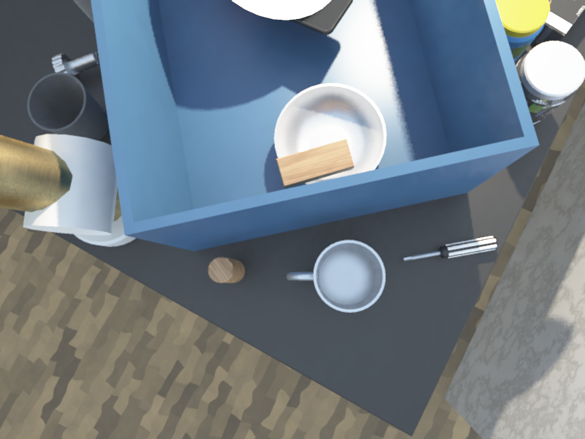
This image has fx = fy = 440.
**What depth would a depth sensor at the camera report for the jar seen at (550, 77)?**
52.3 cm

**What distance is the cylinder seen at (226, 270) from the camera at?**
56.3 cm

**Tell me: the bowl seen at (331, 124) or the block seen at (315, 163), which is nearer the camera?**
The block

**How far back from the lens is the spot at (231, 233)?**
55.1 cm

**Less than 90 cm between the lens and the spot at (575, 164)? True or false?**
False

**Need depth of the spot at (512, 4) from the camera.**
55.8 cm

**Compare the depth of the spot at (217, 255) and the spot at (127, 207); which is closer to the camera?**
The spot at (127, 207)

